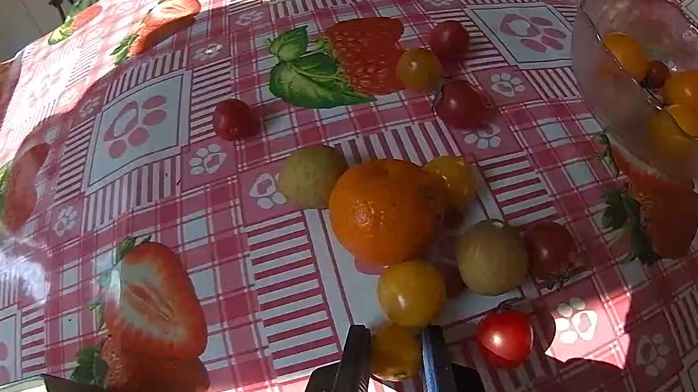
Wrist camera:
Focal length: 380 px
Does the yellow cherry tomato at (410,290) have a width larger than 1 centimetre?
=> yep
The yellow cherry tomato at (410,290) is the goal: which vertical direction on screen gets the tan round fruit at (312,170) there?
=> down
